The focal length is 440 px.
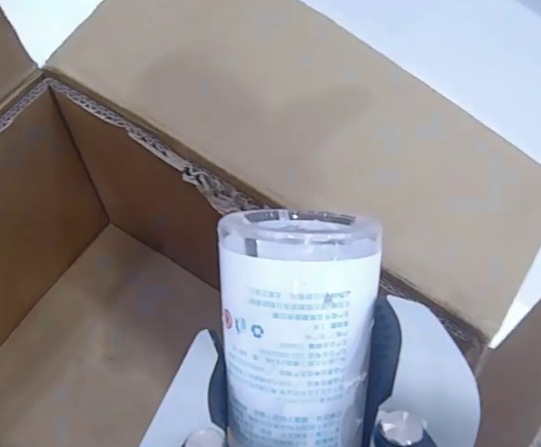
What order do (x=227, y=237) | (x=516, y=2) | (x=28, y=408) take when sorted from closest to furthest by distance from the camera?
(x=227, y=237) → (x=28, y=408) → (x=516, y=2)

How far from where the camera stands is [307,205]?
249mm

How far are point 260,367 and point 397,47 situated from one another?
1.58 m

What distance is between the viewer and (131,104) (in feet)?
0.90

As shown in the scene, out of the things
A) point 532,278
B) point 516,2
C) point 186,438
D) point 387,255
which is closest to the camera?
point 186,438

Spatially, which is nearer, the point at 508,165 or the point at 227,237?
the point at 227,237

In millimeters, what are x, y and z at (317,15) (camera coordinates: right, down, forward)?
(29, -129, 299)

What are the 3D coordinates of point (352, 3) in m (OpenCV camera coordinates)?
(0.273, -0.725, 1.570)

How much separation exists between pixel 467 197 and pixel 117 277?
283mm

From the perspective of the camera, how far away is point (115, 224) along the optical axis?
0.40m

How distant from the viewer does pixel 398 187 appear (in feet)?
0.84

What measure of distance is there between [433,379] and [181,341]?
0.30 m

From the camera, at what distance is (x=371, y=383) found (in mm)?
97

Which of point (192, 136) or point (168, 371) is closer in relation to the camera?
point (192, 136)

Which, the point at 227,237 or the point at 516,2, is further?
the point at 516,2

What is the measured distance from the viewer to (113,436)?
1.056ft

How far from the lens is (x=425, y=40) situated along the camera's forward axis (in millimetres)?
1533

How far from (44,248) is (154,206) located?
3.79 inches

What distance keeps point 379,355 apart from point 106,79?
0.807 ft

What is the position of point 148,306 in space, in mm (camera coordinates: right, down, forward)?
(-103, 72, 371)

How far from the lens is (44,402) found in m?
0.33

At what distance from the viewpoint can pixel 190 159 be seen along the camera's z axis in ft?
0.89

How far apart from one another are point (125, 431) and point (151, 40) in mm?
272
